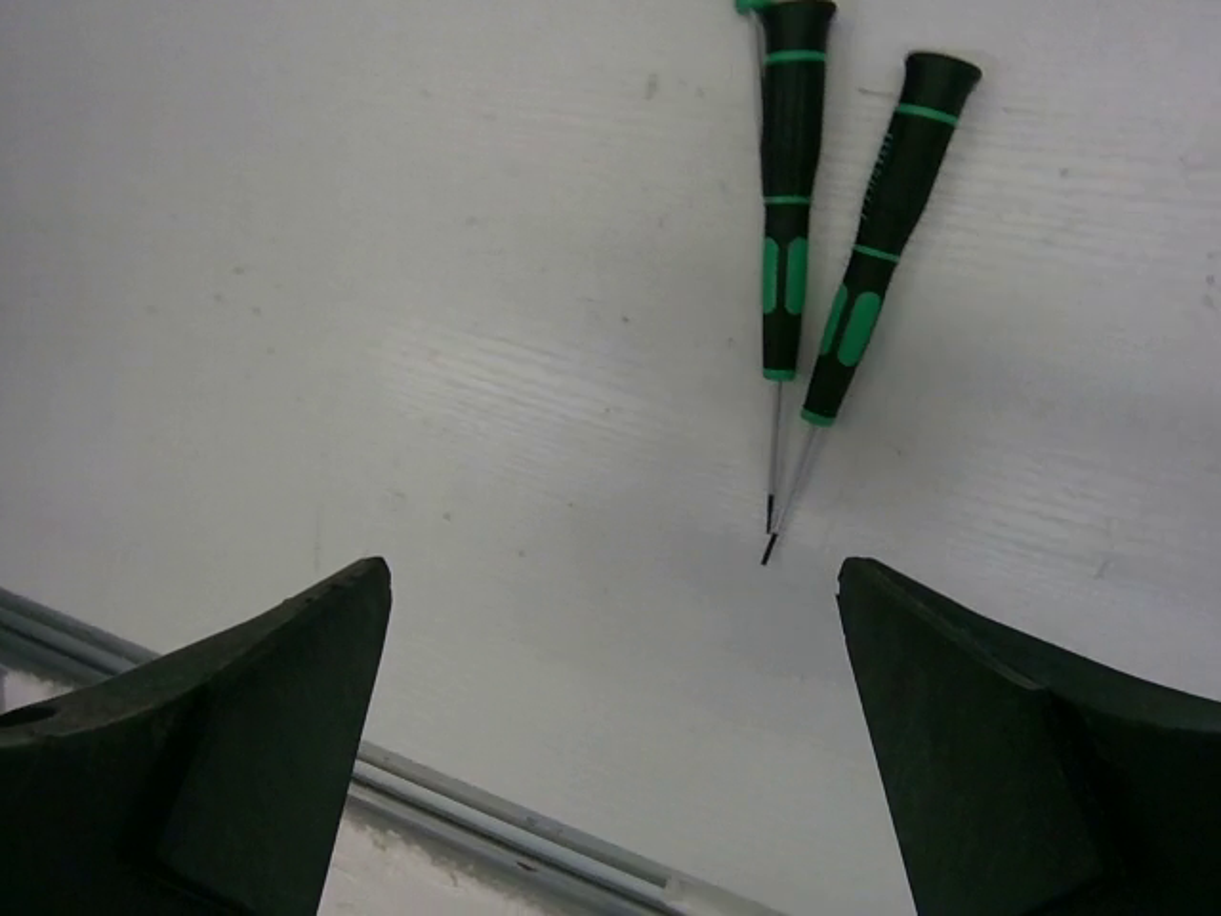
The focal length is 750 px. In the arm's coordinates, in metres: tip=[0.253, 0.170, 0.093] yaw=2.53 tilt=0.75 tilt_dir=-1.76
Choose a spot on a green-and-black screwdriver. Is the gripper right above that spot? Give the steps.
Green-and-black screwdriver: at (939, 81)
Going straight down, the gripper lands at: (723, 487)
Offset right in the picture ≈ 0.057 m
Offset up in the picture ≈ 0.108 m
Picture right, in the arm's axes = (cos(yaw), sin(yaw)) = (cos(2.53), sin(2.53)) = (-0.819, 0.574)
Picture up, in the arm's axes = (-sin(yaw), cos(yaw)) = (-0.574, -0.819)
Move = offset right * picture right + offset up * picture up = 0.057 * (-0.819, 0.574) + 0.108 * (-0.574, -0.819) = (-0.109, -0.056) m
Goal = tip + move = (0.253, 0.170) + (-0.109, -0.056) = (0.144, 0.114) m
Length of the move = sqrt((-0.109)^2 + (-0.056)^2) = 0.123 m
Lined up (within 0.02 m)? 0.123 >= 0.02, so no
